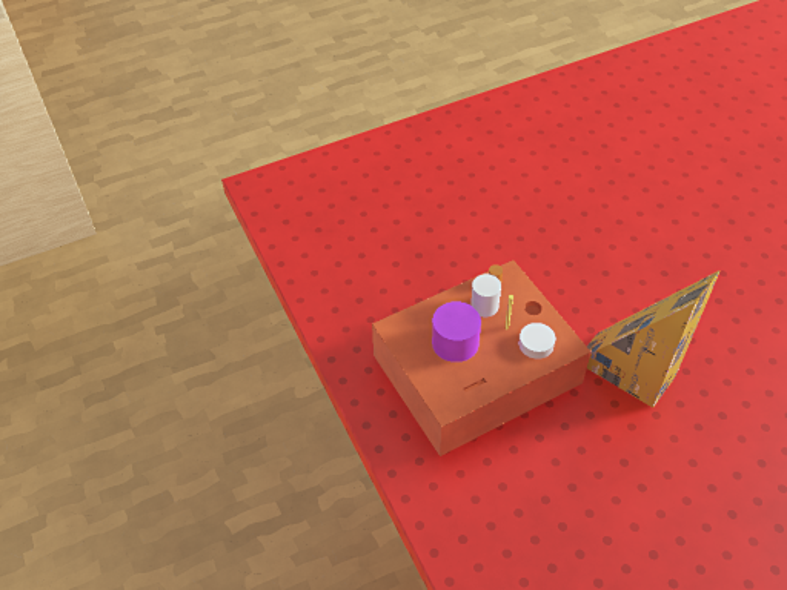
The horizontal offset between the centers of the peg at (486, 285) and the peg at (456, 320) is 5.8 centimeters.
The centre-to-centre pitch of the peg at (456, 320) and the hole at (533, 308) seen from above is 9.5 centimeters.
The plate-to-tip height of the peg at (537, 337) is 1.3 centimeters.
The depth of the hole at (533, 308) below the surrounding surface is 0.8 centimeters.
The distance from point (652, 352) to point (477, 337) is 17.2 centimeters.
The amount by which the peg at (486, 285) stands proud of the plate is 3.5 centimeters.
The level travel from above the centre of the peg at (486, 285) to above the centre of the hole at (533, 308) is 5.1 centimeters.
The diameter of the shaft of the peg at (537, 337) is 3.5 centimeters.
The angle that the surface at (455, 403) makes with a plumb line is 90 deg.
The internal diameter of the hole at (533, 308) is 1.9 centimeters.
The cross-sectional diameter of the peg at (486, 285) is 2.9 centimeters.
